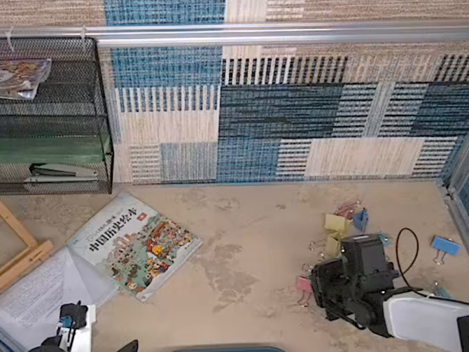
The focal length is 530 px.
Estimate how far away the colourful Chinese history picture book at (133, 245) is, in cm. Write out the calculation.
Edge pixels: (102, 276), (164, 214)
Physical span ~ 19.2 cm
Span in pixels = sqrt((164 - 102)**2 + (276 - 214)**2) = 88 px
Depth = focal length * physical span / span in pixels = 530 * 19.2 / 88 = 115.6 cm
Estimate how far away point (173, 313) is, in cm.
103.1
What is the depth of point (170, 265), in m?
1.077
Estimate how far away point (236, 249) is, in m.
1.113
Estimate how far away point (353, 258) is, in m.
0.807
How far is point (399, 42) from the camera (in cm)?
99.9
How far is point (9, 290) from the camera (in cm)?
103.9
